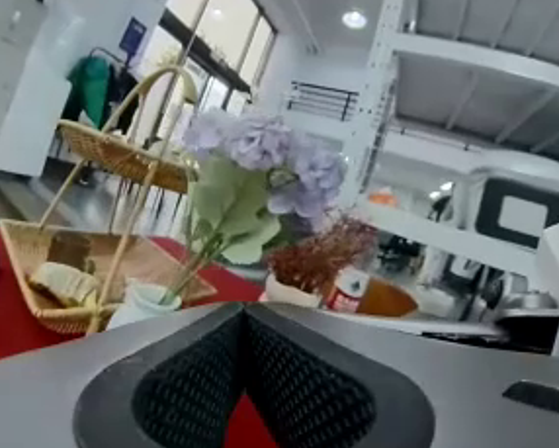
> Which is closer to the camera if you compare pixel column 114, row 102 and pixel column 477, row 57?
Pixel column 477, row 57.
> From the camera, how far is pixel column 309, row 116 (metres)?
5.47 m.
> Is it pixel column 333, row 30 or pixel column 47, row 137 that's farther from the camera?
Pixel column 333, row 30.
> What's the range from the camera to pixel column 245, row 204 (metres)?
0.20 m.
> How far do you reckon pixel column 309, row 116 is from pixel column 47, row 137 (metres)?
4.50 m.
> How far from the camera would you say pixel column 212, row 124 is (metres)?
0.19 m.
